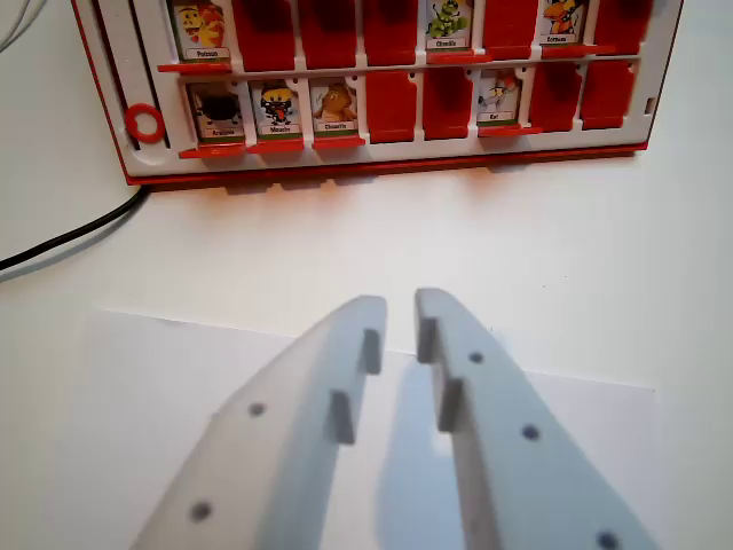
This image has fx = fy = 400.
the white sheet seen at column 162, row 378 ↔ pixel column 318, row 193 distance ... 130 millimeters
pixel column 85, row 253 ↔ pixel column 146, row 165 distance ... 60 millimeters
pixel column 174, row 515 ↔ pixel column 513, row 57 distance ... 238 millimeters
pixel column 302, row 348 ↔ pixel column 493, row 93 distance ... 200 millimeters
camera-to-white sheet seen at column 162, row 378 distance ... 200 millimeters
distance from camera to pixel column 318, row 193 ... 238 millimeters
